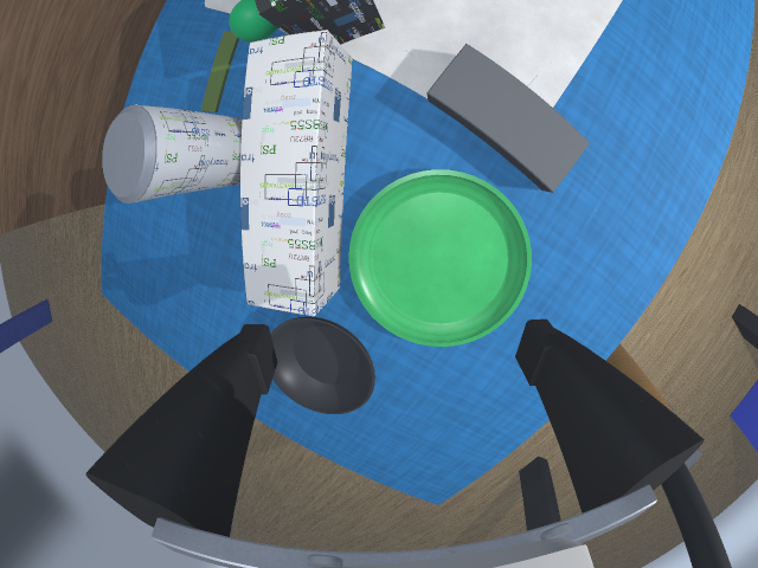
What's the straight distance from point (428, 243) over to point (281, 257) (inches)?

4.2 inches

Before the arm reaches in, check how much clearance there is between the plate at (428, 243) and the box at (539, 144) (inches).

0.9 inches

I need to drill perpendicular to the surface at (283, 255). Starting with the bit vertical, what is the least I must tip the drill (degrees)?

0°

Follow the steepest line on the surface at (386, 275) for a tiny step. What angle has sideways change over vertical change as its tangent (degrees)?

90°

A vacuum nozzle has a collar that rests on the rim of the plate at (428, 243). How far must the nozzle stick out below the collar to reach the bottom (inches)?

0.4 inches

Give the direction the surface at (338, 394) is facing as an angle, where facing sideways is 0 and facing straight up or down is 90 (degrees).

45°

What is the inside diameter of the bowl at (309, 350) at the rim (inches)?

4.0 inches

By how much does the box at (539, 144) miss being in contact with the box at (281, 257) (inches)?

2.3 inches

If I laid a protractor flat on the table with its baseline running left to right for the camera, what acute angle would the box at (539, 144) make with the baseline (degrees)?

35°

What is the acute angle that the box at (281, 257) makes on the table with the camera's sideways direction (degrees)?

86°

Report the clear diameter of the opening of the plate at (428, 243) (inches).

5.2 inches

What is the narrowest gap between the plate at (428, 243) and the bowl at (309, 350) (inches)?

0.8 inches

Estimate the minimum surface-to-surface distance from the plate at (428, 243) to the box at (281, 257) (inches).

0.4 inches

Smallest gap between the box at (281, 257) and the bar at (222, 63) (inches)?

2.4 inches

